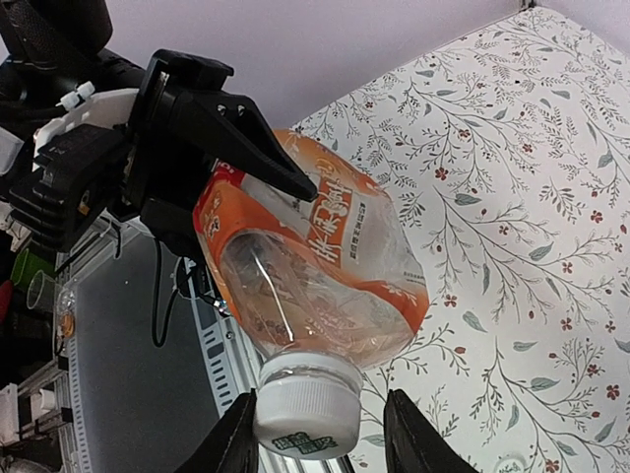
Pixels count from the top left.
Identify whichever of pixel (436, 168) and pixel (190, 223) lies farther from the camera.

Pixel (436, 168).

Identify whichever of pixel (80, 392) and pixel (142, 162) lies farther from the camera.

Pixel (80, 392).

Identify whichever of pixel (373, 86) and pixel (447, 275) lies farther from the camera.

Pixel (373, 86).

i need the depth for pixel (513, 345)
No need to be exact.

Around 29 cm.

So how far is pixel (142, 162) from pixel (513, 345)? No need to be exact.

Around 35 cm.

